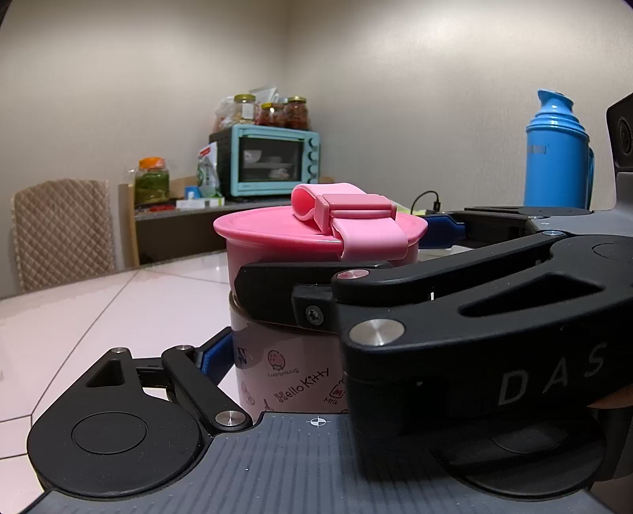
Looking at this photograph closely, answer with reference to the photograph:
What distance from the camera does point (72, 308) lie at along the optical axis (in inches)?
11.21

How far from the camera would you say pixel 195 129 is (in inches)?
44.99

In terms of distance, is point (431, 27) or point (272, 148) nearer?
point (431, 27)

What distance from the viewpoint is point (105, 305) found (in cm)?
30.9

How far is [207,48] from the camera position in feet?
3.44

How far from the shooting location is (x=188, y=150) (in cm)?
114.8

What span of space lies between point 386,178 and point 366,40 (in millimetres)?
635

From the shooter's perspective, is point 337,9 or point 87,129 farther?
point 337,9

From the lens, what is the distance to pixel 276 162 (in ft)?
3.92

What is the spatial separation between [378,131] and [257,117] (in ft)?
1.62

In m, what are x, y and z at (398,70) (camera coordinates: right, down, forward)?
(0.310, -0.730, 0.942)

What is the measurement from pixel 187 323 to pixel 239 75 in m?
1.35

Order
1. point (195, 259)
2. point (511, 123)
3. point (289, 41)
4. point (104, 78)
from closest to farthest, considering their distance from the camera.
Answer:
point (195, 259), point (511, 123), point (104, 78), point (289, 41)

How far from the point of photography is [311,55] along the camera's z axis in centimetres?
121.5

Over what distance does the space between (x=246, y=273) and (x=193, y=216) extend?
3.842 feet

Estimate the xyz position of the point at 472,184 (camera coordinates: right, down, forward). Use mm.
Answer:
(511, -250, 858)

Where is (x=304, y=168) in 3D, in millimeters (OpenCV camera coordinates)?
(-57, -404, 1260)

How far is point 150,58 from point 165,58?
0.07 metres

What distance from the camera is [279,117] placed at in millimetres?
1144

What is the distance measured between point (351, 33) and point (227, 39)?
1.962 feet

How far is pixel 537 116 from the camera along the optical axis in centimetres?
33.7

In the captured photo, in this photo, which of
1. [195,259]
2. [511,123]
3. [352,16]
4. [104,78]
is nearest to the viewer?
[195,259]

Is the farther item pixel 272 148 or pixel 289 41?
pixel 289 41
